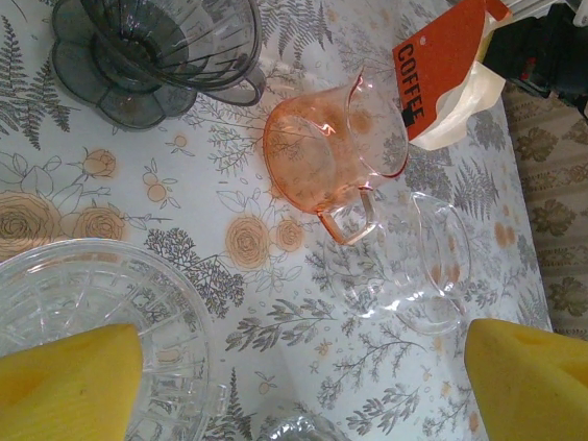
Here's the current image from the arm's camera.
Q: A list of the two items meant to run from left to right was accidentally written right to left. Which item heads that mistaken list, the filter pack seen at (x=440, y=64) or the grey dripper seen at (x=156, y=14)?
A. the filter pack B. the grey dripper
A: A.
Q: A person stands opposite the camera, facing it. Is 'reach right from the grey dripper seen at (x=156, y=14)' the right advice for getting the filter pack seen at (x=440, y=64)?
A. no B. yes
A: A.
